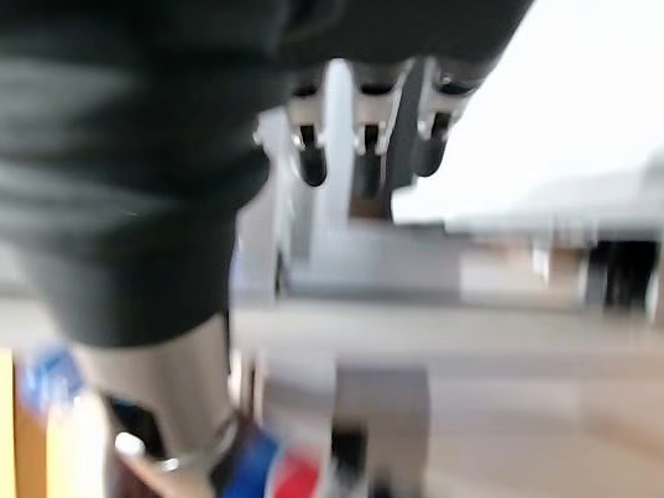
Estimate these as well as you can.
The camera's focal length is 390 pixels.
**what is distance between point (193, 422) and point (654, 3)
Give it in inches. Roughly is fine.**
Roughly 10 in.

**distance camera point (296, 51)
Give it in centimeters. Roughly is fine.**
Estimated at 7 cm.

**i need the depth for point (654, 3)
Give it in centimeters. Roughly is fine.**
Estimated at 19 cm.

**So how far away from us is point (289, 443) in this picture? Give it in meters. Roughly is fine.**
About 0.16 m.

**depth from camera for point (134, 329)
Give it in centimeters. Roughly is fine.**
The camera is 8 cm from point (134, 329).

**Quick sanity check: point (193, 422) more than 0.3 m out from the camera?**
no

